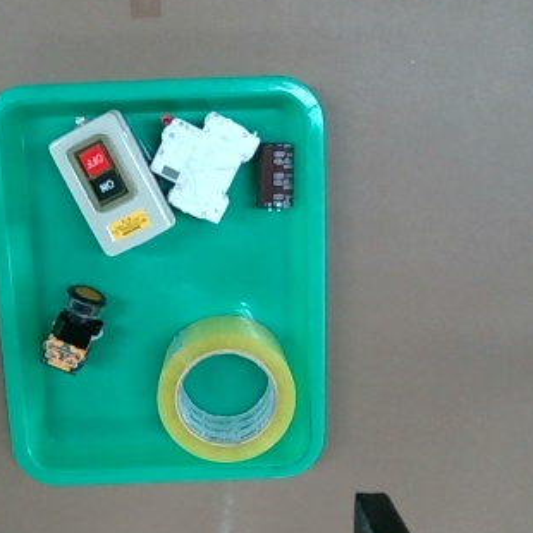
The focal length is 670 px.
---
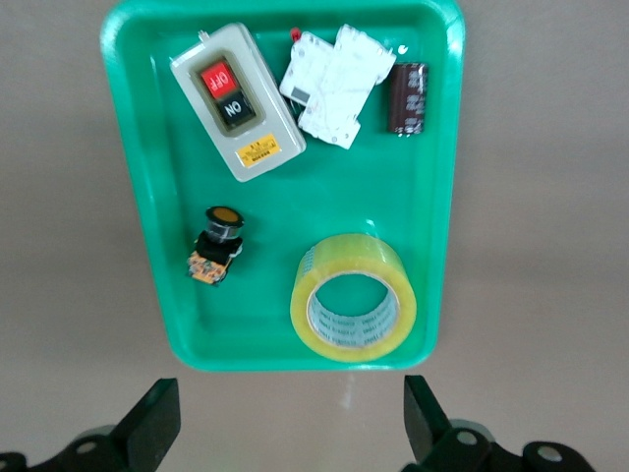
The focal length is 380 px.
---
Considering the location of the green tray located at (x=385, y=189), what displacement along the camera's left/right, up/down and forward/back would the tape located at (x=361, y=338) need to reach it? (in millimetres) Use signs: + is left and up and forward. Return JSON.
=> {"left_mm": -19, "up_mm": 139, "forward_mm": -23}
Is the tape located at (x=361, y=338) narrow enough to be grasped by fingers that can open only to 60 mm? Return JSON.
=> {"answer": false}
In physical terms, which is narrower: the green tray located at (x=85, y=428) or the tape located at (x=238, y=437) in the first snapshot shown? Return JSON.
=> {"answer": "tape"}
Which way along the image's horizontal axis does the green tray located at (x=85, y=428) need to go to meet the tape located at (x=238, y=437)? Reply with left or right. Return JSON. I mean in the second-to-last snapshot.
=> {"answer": "right"}
